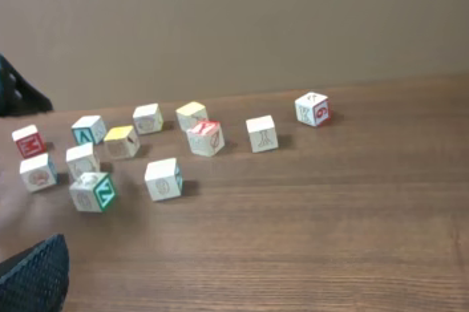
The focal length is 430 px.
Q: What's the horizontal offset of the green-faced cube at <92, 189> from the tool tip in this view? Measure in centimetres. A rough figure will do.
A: 18 centimetres left
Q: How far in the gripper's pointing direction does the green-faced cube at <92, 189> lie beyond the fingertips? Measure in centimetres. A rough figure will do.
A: 28 centimetres
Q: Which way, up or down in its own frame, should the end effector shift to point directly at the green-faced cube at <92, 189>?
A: down
